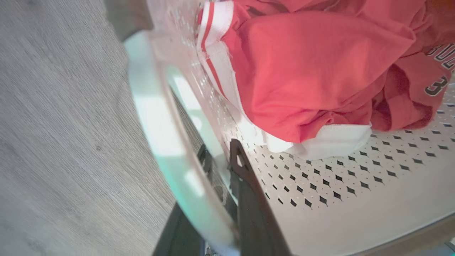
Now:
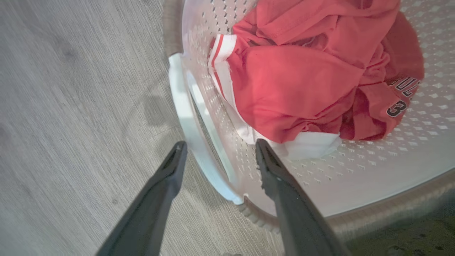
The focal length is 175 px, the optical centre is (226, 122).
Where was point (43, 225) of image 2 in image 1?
[33, 181]
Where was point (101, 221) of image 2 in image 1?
[89, 169]
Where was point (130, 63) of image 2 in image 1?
[94, 7]
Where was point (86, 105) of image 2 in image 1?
[56, 54]
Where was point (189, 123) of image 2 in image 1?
moved
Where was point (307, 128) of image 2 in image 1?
moved
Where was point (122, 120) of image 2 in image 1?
[93, 66]
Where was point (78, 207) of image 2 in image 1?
[64, 158]
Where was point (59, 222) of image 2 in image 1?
[48, 175]
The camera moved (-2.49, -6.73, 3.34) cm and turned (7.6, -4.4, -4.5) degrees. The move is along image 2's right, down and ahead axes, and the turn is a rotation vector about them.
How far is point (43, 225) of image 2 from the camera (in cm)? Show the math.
Same point in image 1: (33, 181)
Lens distortion: too large to triangulate
Depth by eye ≈ 32.5 cm
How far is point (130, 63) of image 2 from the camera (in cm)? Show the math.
Same point in image 1: (94, 7)
Lens distortion: too large to triangulate
Depth by eye ≈ 26.1 cm
